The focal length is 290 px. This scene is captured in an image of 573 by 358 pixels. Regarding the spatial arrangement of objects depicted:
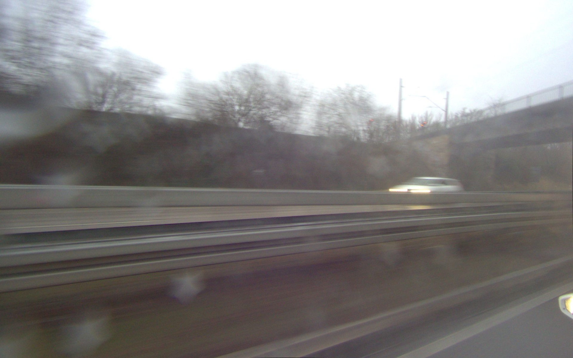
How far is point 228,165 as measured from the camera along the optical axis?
20654 mm

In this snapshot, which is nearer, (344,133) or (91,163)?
(91,163)

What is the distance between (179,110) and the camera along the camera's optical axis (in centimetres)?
2034

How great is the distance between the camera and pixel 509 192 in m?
6.73

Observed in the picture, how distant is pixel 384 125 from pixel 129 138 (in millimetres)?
24039

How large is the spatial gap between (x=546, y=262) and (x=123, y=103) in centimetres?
2185

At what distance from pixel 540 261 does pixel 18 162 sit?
73.5ft

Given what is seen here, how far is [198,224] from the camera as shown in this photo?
150 inches

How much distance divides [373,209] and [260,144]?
62.3 ft

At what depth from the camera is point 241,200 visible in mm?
3466

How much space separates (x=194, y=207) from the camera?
3.27 metres

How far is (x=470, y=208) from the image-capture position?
642 cm

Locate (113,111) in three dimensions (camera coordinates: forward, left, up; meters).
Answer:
(18.92, 11.29, 4.29)

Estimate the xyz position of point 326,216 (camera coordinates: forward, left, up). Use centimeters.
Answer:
(427, -55, -49)

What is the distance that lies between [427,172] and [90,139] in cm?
3359

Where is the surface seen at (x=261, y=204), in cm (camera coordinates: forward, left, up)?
(366, 34, -28)

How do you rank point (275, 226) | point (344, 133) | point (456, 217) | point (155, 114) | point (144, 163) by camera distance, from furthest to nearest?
point (344, 133), point (155, 114), point (144, 163), point (456, 217), point (275, 226)

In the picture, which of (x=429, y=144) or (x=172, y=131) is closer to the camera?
(x=172, y=131)

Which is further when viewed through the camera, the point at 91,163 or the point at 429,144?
the point at 429,144

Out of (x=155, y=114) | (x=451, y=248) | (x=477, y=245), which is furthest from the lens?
(x=155, y=114)

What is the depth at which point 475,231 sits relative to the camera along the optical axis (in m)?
6.49

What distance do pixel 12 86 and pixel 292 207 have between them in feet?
60.8

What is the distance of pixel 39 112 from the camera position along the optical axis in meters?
18.7
